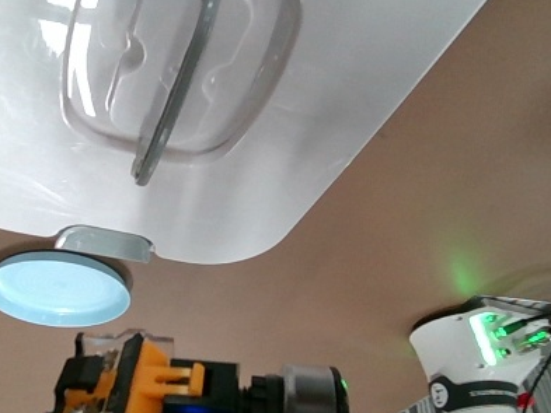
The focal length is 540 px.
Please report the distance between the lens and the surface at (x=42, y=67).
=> The depth is 24.8 centimetres.
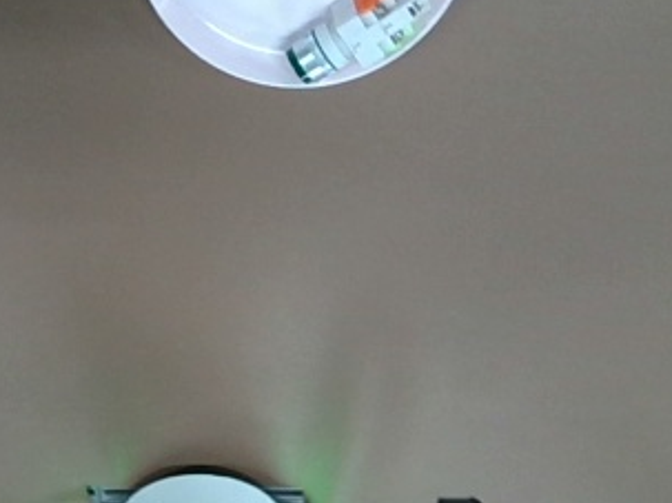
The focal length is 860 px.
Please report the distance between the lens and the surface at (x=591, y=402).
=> The depth is 72.1 centimetres.
